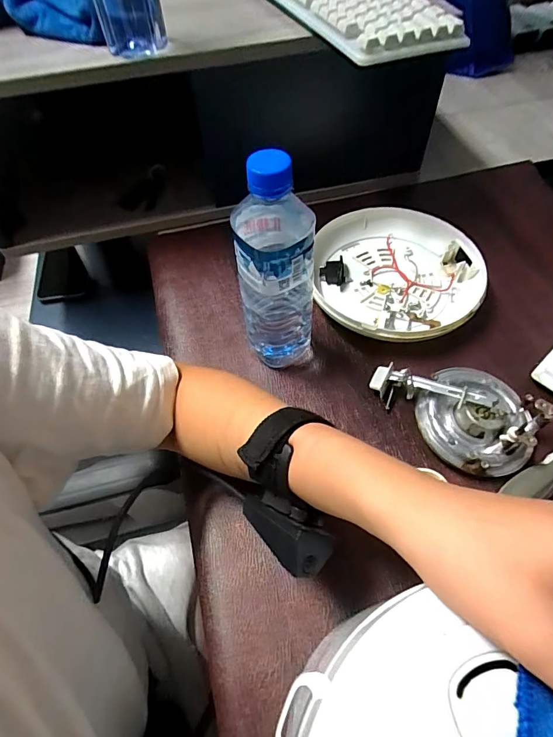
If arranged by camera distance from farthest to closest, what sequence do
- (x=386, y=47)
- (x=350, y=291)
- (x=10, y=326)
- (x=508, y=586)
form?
(x=350, y=291), (x=386, y=47), (x=10, y=326), (x=508, y=586)

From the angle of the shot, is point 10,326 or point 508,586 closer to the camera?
point 508,586

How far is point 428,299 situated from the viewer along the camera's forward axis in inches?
19.30

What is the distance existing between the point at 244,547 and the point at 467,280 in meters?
0.40

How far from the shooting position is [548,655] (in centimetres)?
14.1

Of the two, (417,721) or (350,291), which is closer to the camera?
(417,721)

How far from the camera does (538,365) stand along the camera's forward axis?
0.44 meters

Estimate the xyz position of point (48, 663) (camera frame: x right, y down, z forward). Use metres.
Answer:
(-0.119, 0.155, 0.217)

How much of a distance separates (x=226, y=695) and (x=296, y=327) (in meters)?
0.31

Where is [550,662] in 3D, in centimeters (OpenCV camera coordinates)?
(9.3, 10.0, 14.0)

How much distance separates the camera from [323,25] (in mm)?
414

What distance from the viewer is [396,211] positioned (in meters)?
0.54

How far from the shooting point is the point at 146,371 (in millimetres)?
312

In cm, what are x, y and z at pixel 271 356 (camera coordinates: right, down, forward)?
(-0.5, -1.3, 45.1)

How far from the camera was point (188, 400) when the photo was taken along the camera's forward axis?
0.32 m

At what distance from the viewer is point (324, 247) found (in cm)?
52.3

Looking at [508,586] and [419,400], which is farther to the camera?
[419,400]

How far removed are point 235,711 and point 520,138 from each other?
893 millimetres

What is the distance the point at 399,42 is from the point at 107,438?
1.483ft

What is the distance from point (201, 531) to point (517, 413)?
31.6 centimetres

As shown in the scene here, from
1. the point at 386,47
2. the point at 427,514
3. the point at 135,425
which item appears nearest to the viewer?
the point at 427,514

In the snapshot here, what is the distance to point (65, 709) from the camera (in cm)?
22.2

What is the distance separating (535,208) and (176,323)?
54.6 centimetres
